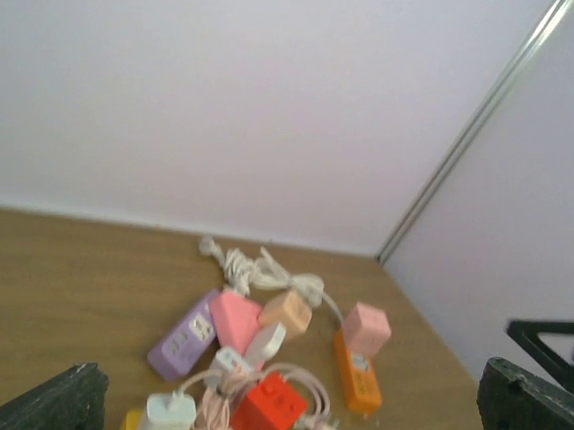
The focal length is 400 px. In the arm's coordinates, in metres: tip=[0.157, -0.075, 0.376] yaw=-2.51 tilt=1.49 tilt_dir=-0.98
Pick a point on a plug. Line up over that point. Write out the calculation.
Plug: at (166, 420)
Spot straight below the gripper: below the picture
Gap right in the picture ≈ 0.005 m
Gap up in the picture ≈ 0.144 m
Picture right, in the arm's axes = (cos(yaw), sin(yaw)) = (cos(-2.51), sin(-2.51)) = (-0.807, -0.590)
Picture up, in the arm's axes = (-sin(yaw), cos(yaw)) = (0.590, -0.807)
Move = gap right · picture right + gap up · picture up = 0.005 · (-0.807, -0.590) + 0.144 · (0.590, -0.807) = (0.081, -0.119) m
Goal = tip + move = (0.157, -0.075) + (0.081, -0.119) = (0.238, -0.194) m
Distance to move = √(0.081² + (-0.119)²) = 0.144 m
Lined up before moving (within 0.02 m)? 0.144 ≥ 0.02, so no
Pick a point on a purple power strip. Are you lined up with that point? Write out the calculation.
Purple power strip: at (176, 354)
Spot straight below the gripper: below the picture
Gap right in the picture ≈ 0.004 m
Gap up in the picture ≈ 0.294 m
Picture right, in the arm's axes = (cos(yaw), sin(yaw)) = (cos(-2.51), sin(-2.51)) = (-0.807, -0.590)
Picture up, in the arm's axes = (-sin(yaw), cos(yaw)) = (0.590, -0.807)
Move = gap right · picture right + gap up · picture up = 0.004 · (-0.807, -0.590) + 0.294 · (0.590, -0.807) = (0.170, -0.240) m
Goal = tip + move = (0.157, -0.075) + (0.170, -0.240) = (0.327, -0.315) m
Distance to move = √(0.170² + (-0.240)²) = 0.294 m
Lined up (within 0.02 m)? 0.294 ≥ 0.02, so no
